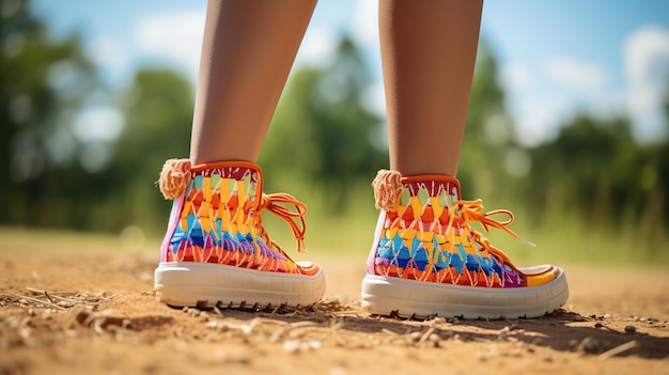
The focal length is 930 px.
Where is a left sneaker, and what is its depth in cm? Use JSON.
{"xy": [448, 256], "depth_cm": 116.1}
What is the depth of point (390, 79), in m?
1.157
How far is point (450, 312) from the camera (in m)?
1.150
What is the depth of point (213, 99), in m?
1.094
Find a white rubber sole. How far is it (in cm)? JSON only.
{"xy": [461, 299], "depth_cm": 115.4}
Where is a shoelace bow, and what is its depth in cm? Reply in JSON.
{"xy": [486, 222], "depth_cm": 121.7}
